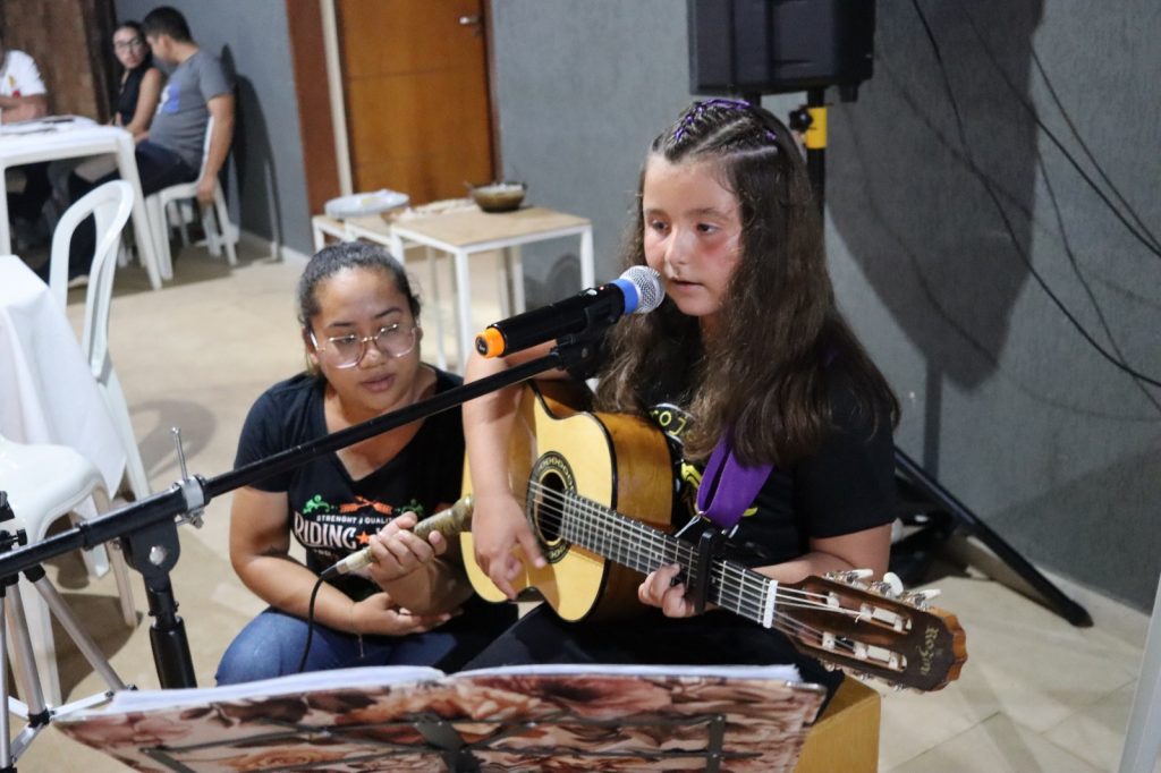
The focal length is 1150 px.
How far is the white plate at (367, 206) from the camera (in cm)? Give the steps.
Edge pixels: (324, 211), (409, 198)
True size parallel to the image plane ≈ 29.5 cm
Size in pixels = √((409 − 324)² + (211 − 198)²) = 86 px
Depth = focal length × true size ÷ size in pixels = 1150 × 29.5 ÷ 86 = 394.5 cm
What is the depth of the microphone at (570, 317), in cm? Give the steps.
Edge pixels: (475, 346), (661, 281)
True size parallel to the image plane ≈ 18.1 cm
Size in pixels = √((661 − 475)² + (346 − 281)²) = 197 px
Depth = focal length × true size ÷ size in pixels = 1150 × 18.1 ÷ 197 = 105.7 cm
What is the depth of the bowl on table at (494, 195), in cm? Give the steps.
Edge pixels: (470, 195), (527, 193)
True size parallel to the image plane ≈ 17.5 cm
Size in pixels = √((527 − 470)² + (195 − 193)²) = 57 px
Depth = focal length × true size ÷ size in pixels = 1150 × 17.5 ÷ 57 = 353.1 cm
